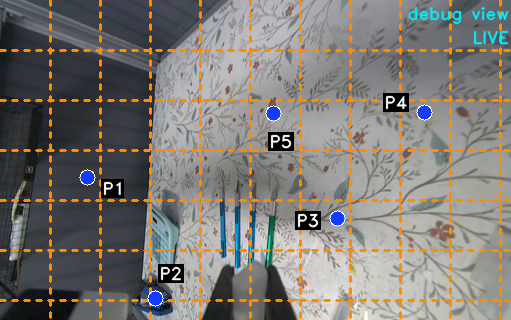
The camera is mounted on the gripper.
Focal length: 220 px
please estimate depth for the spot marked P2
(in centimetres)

About 52.7 cm.

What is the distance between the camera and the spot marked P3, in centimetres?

About 25.9 cm.

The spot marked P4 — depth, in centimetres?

About 20.8 cm.

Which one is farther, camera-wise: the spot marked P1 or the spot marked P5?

The spot marked P1.

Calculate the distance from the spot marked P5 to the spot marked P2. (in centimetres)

About 49.3 cm.

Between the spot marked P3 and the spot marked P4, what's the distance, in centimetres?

About 13.2 cm.

